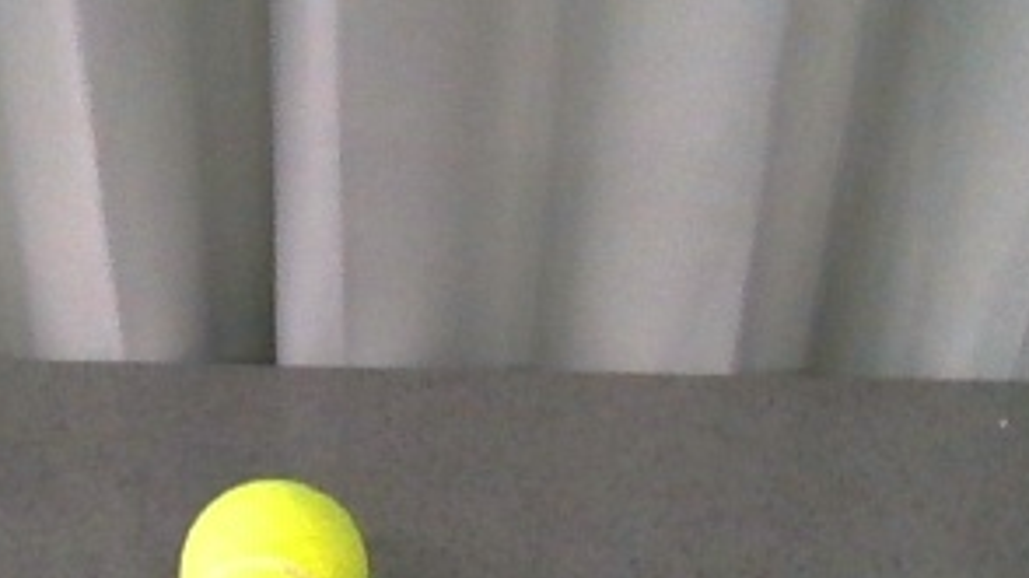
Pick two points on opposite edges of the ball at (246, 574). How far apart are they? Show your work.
True size ≈ 6.5 cm
Edges: (180, 574), (365, 574)
Size in pixels = 365 - 180 = 185 px
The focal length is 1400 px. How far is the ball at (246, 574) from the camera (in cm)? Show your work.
Distance from the camera = focal length × true size / size in pixels = 1400 × 6.5 / 185 = 49.2 cm
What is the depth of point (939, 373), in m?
0.724
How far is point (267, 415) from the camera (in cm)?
66.8
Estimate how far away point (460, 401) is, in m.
0.683
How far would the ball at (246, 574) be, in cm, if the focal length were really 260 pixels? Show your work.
Distance from the camera = focal length × true size / size in pixels = 260 × 6.5 / 185 = 9.1 cm
